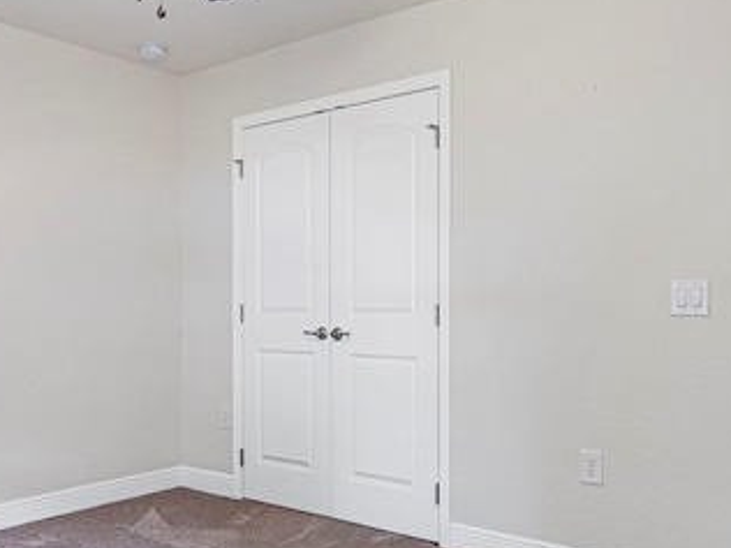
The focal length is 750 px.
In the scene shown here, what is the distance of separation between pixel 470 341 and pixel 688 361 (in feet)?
2.82

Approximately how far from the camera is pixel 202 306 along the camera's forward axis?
14.2 feet

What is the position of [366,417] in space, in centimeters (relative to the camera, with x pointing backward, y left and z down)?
(-365, 0, 70)

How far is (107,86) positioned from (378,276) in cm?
183

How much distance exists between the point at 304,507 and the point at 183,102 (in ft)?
7.97

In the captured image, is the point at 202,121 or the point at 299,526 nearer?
the point at 299,526

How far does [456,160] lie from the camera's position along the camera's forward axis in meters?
3.39

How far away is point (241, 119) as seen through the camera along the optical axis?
4150mm

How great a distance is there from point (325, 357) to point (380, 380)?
357 millimetres

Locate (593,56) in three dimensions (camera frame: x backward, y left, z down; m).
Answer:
(-3.06, -0.88, -0.84)

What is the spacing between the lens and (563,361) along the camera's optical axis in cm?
308

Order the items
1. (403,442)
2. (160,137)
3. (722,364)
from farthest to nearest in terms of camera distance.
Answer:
(160,137), (403,442), (722,364)

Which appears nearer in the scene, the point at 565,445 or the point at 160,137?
the point at 565,445

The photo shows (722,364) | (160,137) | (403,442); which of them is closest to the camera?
(722,364)

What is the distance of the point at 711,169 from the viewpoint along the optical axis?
9.21 ft

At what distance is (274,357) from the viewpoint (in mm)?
4012

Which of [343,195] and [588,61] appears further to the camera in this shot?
[343,195]

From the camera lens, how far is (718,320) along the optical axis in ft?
9.10

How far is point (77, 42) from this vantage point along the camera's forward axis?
3.80 m

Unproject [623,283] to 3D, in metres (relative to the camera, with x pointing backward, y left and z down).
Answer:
(-2.96, -0.97, 0.04)

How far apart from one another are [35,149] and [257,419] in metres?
1.81

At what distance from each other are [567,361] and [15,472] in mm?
2606

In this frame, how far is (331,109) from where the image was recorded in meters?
3.79
